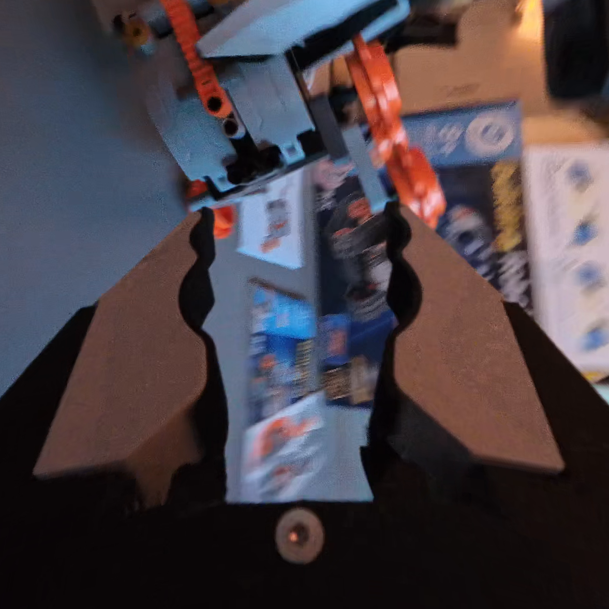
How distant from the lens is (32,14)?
0.146m

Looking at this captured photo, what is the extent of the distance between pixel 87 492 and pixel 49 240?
0.429 feet

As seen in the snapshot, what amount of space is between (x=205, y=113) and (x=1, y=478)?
5.16 inches

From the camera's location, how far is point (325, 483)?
0.477 metres

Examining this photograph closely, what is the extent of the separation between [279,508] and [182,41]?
149 mm

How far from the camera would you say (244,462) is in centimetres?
30.8

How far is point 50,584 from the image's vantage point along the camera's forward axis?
0.168 feet

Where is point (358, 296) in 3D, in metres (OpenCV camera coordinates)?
(0.060, -0.013, 0.458)

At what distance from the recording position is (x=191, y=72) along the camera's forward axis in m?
0.144

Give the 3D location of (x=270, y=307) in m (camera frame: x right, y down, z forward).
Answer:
(-0.027, -0.001, 0.345)

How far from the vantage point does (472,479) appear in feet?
0.219

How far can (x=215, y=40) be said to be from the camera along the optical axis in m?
0.128

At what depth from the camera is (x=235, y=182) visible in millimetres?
163

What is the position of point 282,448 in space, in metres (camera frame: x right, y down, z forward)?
(-0.018, 0.117, 0.371)

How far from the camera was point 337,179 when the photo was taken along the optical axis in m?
0.466
